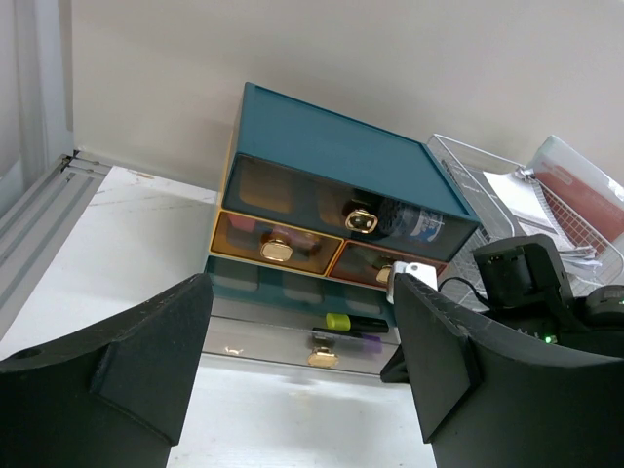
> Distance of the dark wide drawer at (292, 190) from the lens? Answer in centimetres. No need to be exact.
44
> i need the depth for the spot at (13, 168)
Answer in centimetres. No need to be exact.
68
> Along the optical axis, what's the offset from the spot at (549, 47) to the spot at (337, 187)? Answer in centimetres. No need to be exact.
-21
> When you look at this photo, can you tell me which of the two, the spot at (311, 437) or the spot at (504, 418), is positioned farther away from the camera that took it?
spot at (311, 437)
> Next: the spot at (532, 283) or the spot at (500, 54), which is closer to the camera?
spot at (532, 283)
